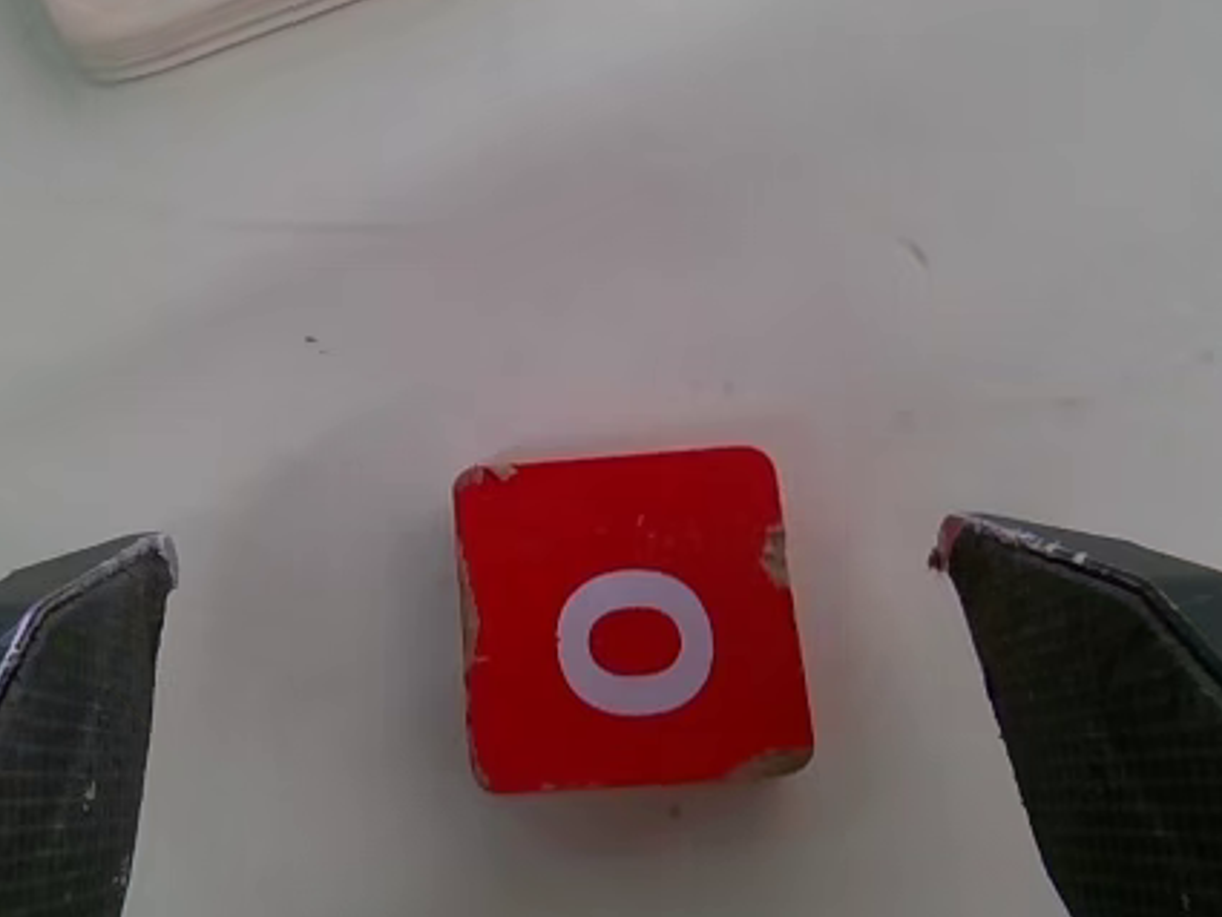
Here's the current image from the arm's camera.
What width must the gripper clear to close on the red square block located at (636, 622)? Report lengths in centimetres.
3.0 cm
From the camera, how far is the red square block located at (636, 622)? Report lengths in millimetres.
103 mm
